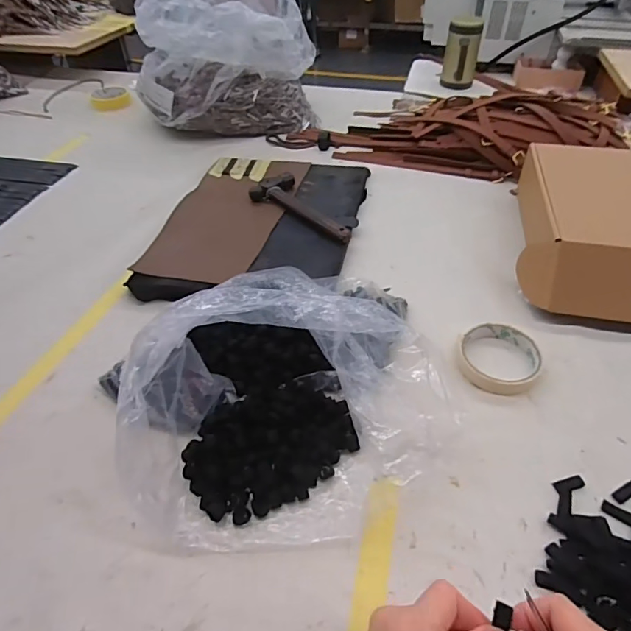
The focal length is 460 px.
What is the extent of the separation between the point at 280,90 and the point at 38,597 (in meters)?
0.869

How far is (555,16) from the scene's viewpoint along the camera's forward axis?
1171 mm

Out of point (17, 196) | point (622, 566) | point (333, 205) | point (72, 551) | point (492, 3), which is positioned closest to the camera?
point (622, 566)

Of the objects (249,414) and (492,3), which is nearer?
(249,414)

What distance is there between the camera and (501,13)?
1195mm

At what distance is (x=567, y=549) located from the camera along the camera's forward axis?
35.2cm

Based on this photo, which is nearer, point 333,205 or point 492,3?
point 333,205

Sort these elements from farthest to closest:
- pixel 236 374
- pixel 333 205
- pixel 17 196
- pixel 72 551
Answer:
pixel 17 196, pixel 333 205, pixel 236 374, pixel 72 551

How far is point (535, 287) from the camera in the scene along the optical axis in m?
0.539

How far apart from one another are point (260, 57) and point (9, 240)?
544 mm

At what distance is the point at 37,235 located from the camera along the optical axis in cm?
68.9

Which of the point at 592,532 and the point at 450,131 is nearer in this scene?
the point at 592,532

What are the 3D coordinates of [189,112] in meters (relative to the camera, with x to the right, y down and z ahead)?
(-0.239, -0.389, 0.872)

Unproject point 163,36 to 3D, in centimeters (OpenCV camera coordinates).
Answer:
(-26.8, -49.2, 80.3)

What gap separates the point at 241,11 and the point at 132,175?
0.343 metres

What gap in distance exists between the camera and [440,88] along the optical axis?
1.210 metres

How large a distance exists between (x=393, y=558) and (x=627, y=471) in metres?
0.226

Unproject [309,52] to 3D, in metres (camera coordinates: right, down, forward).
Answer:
(-0.012, -0.558, 0.957)

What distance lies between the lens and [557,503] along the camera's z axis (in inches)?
14.95

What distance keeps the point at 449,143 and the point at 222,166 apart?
40.9 cm

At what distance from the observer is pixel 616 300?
51.1 centimetres

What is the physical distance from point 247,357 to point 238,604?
20.9cm

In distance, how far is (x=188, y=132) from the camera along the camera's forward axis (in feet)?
2.988
